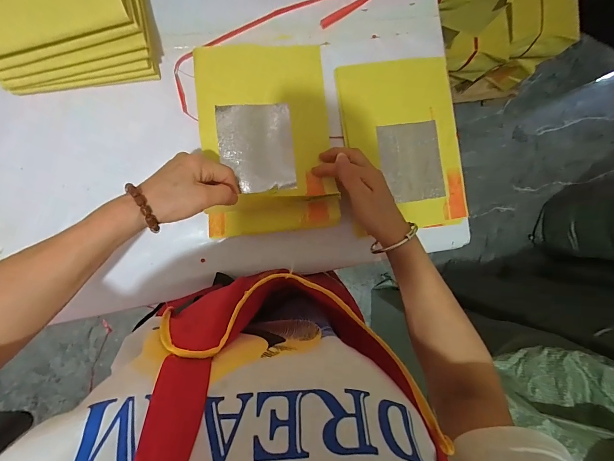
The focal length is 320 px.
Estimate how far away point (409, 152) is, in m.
0.435
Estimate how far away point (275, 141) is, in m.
0.366
